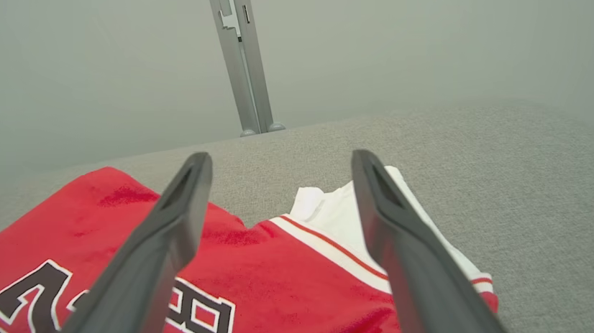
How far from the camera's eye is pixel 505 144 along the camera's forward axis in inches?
15.07

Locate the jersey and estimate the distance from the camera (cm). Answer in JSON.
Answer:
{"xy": [241, 278], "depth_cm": 23.0}

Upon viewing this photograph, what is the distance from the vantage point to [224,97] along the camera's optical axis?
74.6 cm

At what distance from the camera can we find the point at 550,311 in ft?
0.738

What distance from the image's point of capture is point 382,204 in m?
0.089

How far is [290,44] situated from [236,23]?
11.8cm

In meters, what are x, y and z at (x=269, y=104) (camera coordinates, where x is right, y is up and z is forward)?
(-0.062, 0.138, 0.776)

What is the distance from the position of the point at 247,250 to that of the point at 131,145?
0.642 metres

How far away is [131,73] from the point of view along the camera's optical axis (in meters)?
0.698

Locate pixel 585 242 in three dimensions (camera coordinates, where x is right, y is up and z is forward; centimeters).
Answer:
(20.3, -5.3, 26.4)

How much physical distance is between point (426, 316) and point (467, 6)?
791mm

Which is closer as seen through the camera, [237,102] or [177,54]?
[177,54]

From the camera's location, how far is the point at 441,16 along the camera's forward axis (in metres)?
0.710

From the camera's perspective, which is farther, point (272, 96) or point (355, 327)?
point (272, 96)

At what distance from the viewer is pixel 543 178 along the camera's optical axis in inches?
12.93

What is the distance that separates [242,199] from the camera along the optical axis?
1.130ft

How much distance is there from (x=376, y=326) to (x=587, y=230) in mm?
187
